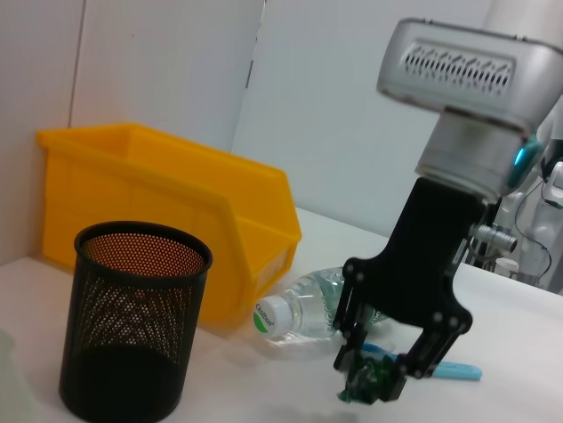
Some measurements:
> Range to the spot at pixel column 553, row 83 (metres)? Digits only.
0.275
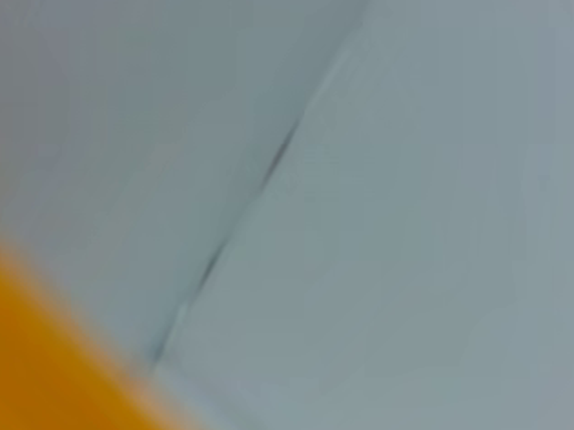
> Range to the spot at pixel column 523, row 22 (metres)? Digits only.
0.756
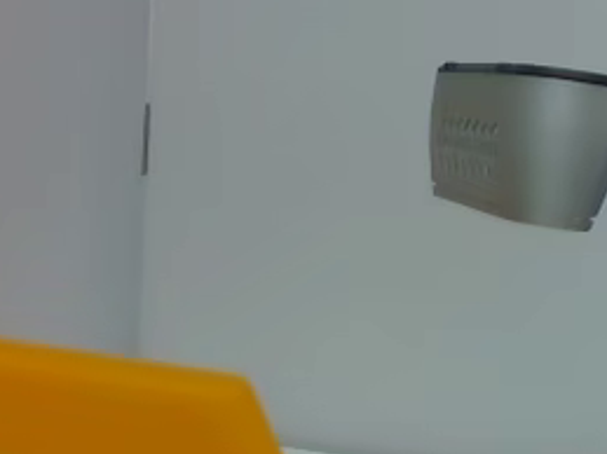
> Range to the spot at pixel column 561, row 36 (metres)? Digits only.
0.810
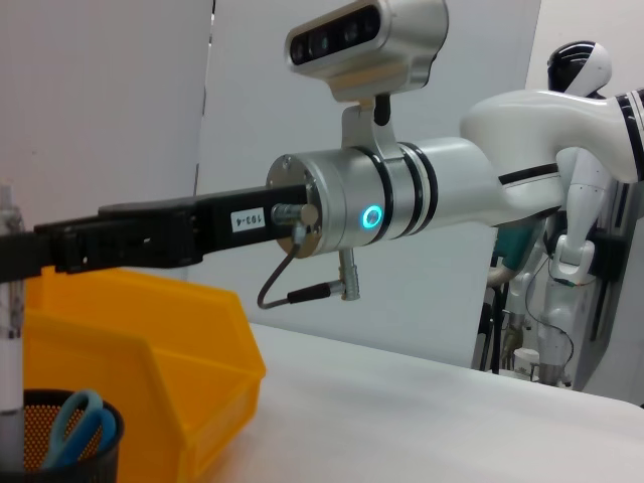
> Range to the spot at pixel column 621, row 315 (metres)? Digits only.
1.814
